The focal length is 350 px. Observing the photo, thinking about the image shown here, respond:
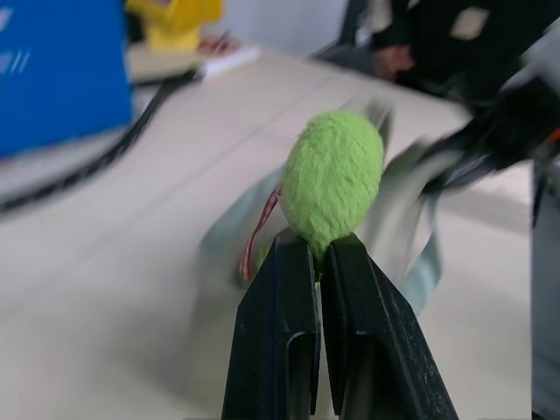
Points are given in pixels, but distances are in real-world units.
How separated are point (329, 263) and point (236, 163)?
374mm

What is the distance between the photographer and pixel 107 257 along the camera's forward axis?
310 mm

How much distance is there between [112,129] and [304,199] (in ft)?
1.507

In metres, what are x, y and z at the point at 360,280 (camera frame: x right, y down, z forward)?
(0.016, 0.014, 0.070)

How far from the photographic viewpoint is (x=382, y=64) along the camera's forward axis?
0.881 metres

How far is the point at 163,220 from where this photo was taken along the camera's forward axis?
350 mm

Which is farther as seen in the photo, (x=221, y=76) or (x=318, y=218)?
(x=221, y=76)

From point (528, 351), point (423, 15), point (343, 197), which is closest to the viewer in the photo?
point (343, 197)

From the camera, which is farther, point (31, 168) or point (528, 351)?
point (31, 168)

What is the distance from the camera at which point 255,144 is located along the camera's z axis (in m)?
0.477

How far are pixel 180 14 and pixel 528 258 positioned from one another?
71.2 cm

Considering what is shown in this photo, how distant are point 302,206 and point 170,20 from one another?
0.735 meters

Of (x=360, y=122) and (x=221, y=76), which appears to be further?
(x=221, y=76)

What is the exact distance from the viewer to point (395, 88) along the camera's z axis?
797mm

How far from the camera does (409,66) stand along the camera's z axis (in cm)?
86.3

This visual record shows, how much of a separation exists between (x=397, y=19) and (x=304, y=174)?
3.063 ft

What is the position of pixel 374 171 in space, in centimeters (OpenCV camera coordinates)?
(2.4, -1.0, 8.6)

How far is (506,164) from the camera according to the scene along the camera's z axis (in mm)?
236

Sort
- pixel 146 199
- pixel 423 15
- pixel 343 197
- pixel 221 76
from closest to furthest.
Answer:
pixel 343 197, pixel 146 199, pixel 221 76, pixel 423 15

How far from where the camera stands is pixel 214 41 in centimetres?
76.8

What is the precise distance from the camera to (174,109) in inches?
20.63

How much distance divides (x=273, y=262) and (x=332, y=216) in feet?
0.060

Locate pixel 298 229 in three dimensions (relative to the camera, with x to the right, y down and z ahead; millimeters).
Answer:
(5, 4, 83)
